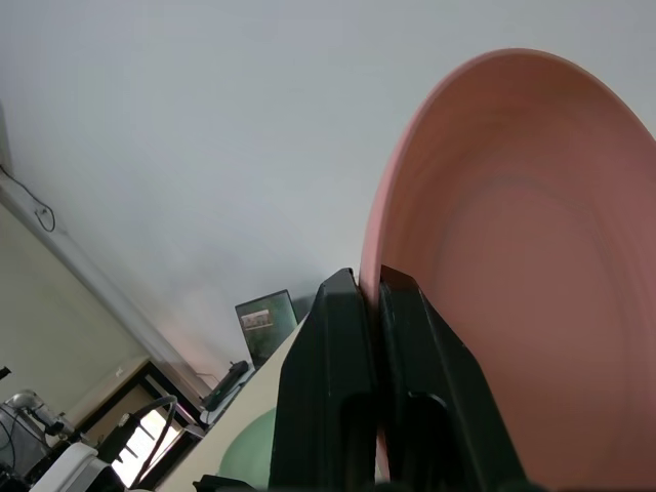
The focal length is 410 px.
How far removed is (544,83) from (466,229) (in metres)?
0.061

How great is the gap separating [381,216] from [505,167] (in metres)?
0.092

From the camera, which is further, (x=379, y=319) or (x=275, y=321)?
(x=275, y=321)

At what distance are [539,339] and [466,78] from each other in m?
0.095

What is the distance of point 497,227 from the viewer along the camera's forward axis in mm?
147

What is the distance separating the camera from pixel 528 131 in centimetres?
15.5

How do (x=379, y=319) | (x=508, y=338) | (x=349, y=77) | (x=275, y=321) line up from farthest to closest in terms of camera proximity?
(x=275, y=321) → (x=349, y=77) → (x=508, y=338) → (x=379, y=319)

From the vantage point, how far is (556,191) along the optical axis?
0.540 ft

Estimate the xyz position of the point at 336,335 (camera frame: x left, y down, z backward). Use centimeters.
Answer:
(-0.2, 1.5, -6.9)

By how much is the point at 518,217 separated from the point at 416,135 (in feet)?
0.241

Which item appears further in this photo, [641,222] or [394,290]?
[641,222]

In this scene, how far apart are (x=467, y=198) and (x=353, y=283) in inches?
3.17

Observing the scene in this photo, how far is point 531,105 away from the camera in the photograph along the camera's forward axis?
14.9 cm

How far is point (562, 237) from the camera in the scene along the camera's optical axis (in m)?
0.162

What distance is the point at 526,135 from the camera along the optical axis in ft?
0.511

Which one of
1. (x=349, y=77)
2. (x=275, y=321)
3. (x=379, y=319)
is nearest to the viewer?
(x=379, y=319)

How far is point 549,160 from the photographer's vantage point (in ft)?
0.534

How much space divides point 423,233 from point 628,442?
4.42 inches

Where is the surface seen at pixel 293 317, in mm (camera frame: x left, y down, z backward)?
(78, 181, -1040)

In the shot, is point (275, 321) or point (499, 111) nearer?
point (499, 111)

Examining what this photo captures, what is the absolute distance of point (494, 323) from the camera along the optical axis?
0.136m

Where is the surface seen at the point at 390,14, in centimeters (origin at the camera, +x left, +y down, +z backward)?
(-9.0, -31.8, -54.9)

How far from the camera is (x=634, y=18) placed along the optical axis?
1.332 feet
